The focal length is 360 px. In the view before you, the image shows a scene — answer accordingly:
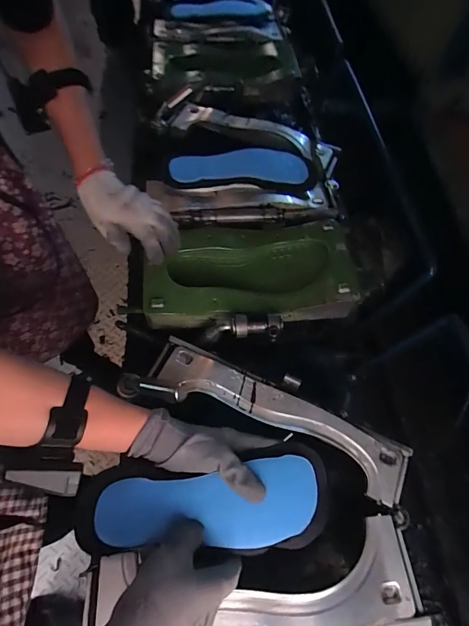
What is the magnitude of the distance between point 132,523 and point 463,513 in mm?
1312

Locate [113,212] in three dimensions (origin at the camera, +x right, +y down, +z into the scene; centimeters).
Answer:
(-18.4, -15.2, 54.4)

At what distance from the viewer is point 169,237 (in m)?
0.565

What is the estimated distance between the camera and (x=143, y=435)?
40.8 centimetres

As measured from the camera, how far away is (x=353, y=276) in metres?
0.587

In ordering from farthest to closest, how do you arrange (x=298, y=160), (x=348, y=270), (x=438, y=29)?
(x=438, y=29), (x=298, y=160), (x=348, y=270)

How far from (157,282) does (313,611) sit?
450 millimetres

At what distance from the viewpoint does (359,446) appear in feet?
1.551

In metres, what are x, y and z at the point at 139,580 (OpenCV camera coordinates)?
(-0.084, 0.238, 0.319)

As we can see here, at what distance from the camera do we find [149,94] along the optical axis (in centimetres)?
110.5

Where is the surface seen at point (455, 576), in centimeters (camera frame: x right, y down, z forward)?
(75.2, 89.5, 122.0)

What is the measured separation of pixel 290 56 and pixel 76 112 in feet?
1.906

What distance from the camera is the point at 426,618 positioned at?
1.299ft

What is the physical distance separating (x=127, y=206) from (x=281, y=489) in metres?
0.449

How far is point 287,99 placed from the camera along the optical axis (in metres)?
0.907

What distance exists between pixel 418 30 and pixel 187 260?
1248mm

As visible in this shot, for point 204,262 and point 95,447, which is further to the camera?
point 204,262

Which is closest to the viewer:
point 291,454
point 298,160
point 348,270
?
point 291,454

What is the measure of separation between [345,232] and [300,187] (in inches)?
5.02

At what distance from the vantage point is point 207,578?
1.127 feet

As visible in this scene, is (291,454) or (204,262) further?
(204,262)

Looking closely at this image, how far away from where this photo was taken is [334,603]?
384 millimetres
